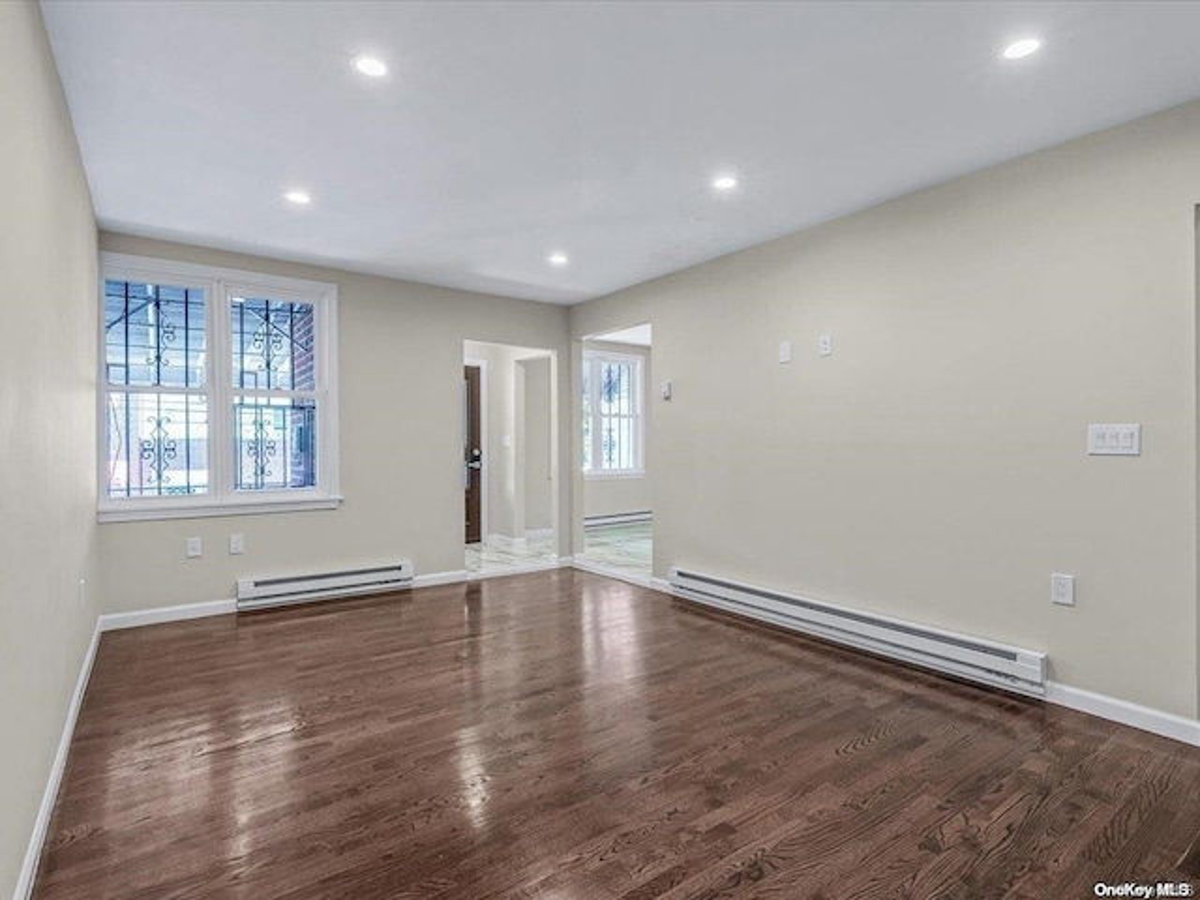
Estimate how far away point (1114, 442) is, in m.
2.758
